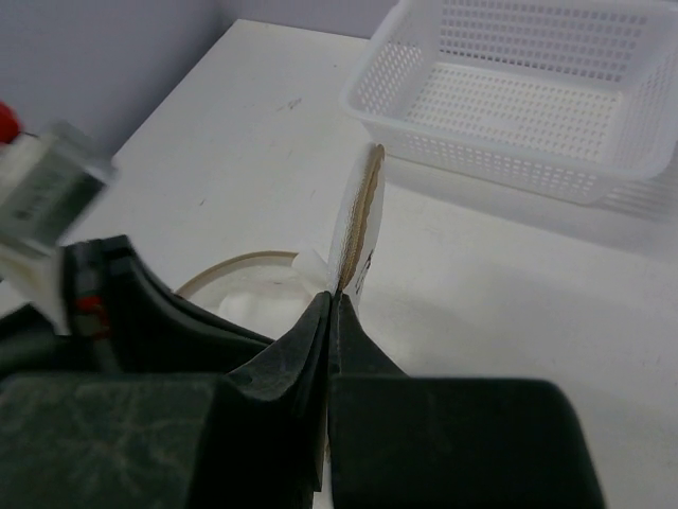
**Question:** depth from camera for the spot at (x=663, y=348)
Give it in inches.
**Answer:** roughly 15.5in

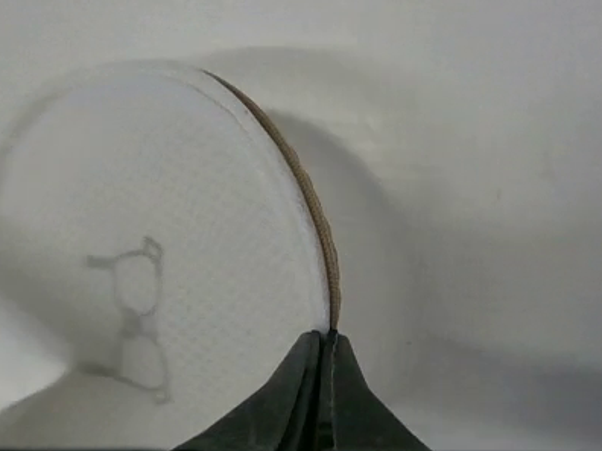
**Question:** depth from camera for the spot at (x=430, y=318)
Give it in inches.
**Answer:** roughly 8.2in

